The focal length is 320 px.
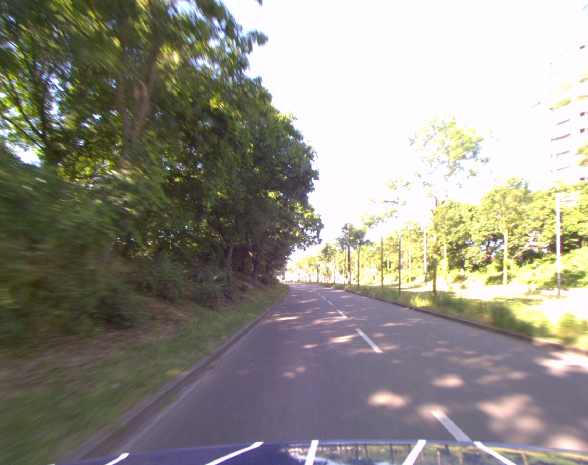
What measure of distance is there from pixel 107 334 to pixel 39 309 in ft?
7.12

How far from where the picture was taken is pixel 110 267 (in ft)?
22.0

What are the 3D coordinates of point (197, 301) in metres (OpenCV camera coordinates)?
(-3.50, 2.57, 11.61)

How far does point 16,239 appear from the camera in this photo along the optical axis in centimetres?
468

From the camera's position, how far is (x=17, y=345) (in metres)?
4.35

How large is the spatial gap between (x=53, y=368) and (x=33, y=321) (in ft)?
2.63

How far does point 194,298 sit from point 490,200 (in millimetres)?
22321

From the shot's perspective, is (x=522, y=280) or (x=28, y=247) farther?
(x=522, y=280)

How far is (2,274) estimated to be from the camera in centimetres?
435

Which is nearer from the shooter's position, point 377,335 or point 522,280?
point 377,335

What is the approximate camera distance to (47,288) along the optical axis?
4.61m

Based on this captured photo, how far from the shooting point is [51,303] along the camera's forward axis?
4782 mm

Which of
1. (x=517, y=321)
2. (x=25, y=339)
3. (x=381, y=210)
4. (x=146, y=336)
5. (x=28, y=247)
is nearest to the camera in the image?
(x=25, y=339)

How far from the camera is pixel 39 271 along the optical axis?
4827 mm

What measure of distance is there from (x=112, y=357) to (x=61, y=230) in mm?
2362

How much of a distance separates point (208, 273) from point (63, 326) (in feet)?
33.3

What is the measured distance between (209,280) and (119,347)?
28.8 feet

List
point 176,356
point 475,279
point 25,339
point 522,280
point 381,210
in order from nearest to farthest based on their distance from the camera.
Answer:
1. point 25,339
2. point 176,356
3. point 381,210
4. point 522,280
5. point 475,279

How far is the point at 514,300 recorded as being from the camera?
17.2 m

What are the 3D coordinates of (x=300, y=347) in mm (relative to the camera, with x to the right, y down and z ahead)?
(185, 2820, 7447)

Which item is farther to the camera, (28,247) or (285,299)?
(285,299)

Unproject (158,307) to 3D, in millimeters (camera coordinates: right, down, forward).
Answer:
(-4068, 2299, 9681)

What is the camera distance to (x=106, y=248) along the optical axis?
14.9 feet
